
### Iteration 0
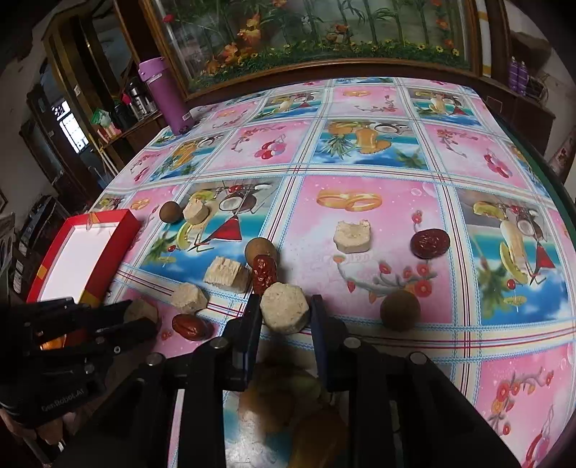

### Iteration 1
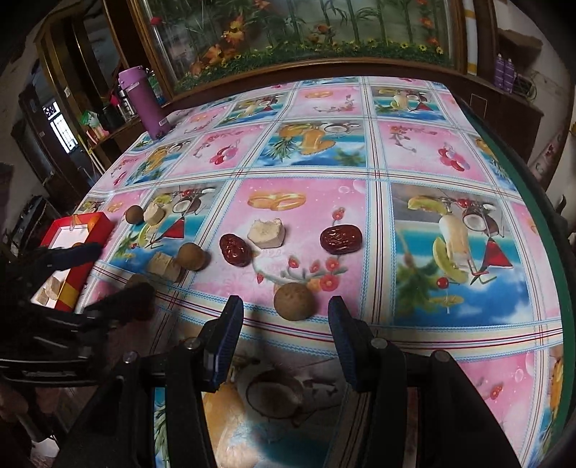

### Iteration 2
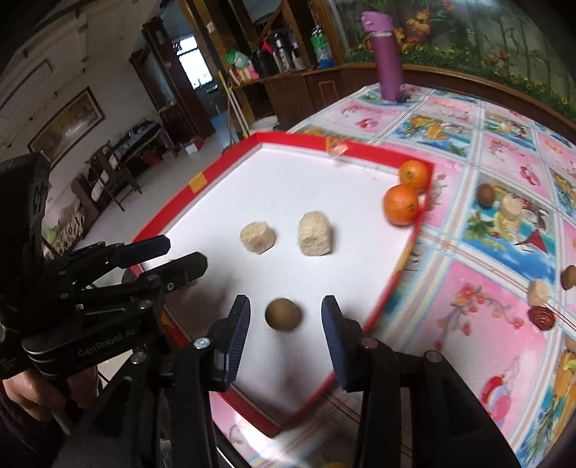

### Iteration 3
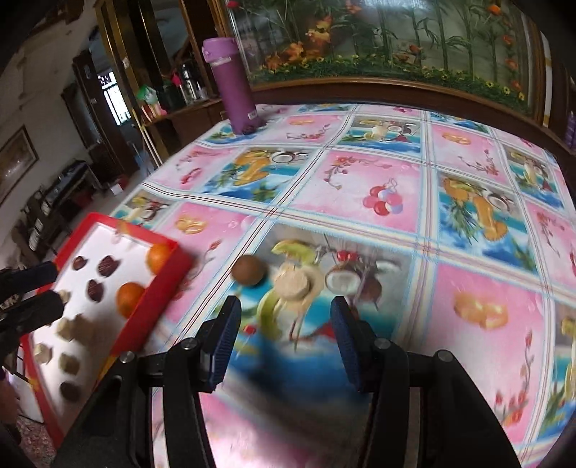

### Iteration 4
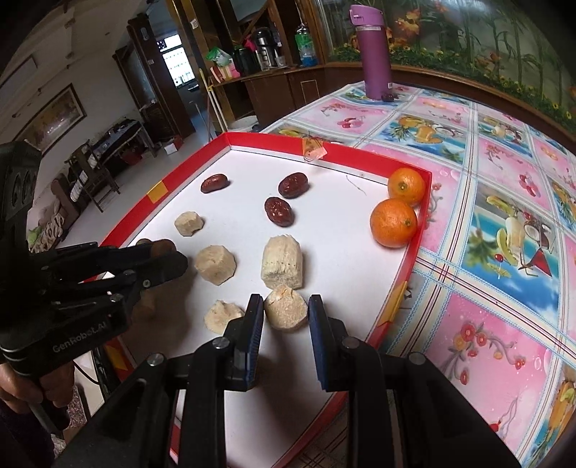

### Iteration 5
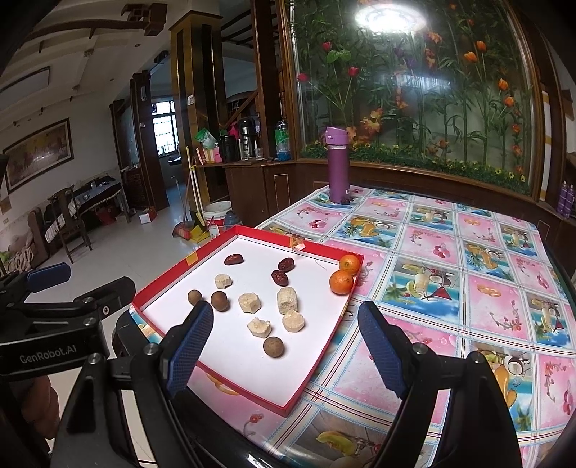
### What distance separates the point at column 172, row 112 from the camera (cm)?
431.7 cm

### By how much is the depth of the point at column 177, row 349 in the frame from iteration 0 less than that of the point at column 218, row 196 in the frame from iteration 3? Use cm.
12.9 cm

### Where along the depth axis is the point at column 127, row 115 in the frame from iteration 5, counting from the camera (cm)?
286.3 cm

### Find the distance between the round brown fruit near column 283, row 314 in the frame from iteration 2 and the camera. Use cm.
13.3 cm

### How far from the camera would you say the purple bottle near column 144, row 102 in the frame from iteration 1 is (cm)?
36.6 cm

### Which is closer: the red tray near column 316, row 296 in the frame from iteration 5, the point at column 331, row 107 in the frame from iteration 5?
the red tray near column 316, row 296 in the frame from iteration 5

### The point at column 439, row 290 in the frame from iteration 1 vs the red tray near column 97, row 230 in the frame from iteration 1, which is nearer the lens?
the point at column 439, row 290 in the frame from iteration 1

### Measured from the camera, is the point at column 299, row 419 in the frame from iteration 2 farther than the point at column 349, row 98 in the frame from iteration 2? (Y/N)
N

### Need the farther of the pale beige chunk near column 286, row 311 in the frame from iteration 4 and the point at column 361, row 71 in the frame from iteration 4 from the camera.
the point at column 361, row 71 in the frame from iteration 4

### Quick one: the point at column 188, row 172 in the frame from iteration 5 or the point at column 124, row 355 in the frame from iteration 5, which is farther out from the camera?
the point at column 188, row 172 in the frame from iteration 5

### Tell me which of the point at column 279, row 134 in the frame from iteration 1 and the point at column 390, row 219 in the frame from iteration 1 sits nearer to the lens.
the point at column 390, row 219 in the frame from iteration 1

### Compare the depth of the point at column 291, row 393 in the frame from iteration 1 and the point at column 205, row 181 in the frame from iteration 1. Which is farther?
the point at column 205, row 181 in the frame from iteration 1

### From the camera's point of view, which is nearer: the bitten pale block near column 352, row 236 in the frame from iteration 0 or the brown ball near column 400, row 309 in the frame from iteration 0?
the brown ball

